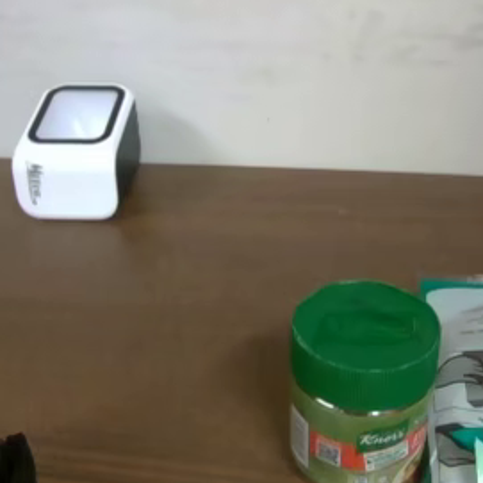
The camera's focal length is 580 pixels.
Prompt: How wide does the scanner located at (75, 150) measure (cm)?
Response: It measures about 11.3 centimetres.

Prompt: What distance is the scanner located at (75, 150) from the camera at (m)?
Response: Approximately 0.493 metres.

